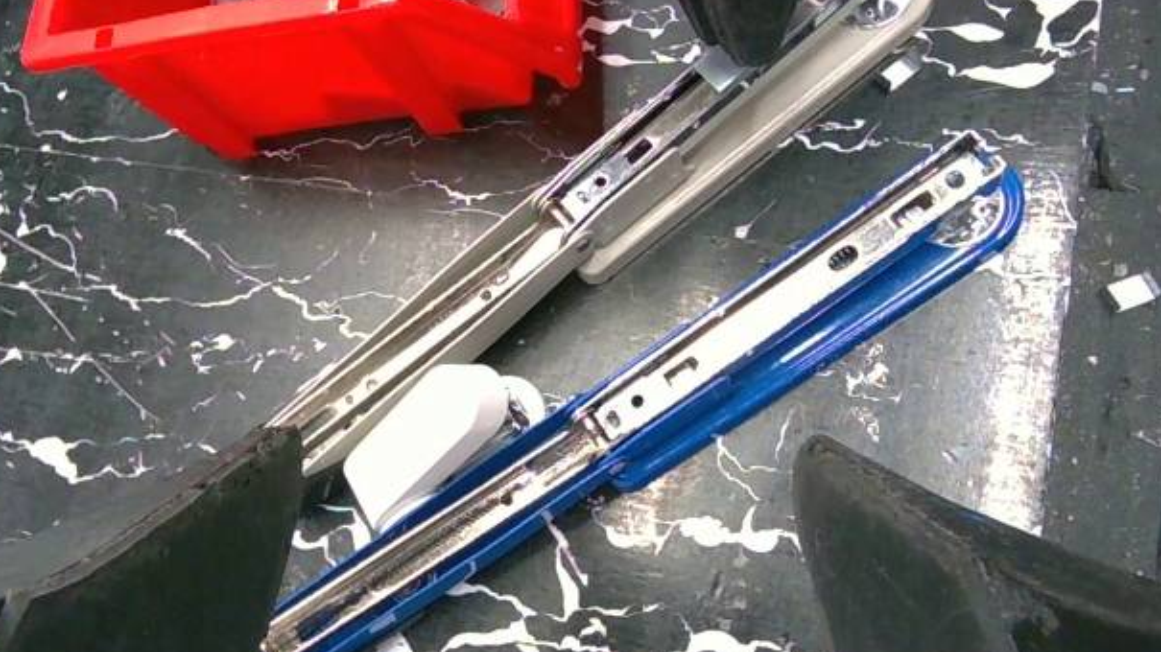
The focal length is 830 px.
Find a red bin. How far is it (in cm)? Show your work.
Pixel: (377, 50)
Edges: (29, 20), (578, 20)
Size in pixels = 578 - 29 = 549 px
Real size ≈ 18.5 cm
Distance = focal length · real size / size in pixels = 830 · 18.5 / 549 = 28.0 cm
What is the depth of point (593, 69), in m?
0.30
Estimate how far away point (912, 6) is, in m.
0.27
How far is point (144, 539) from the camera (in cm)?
9.4
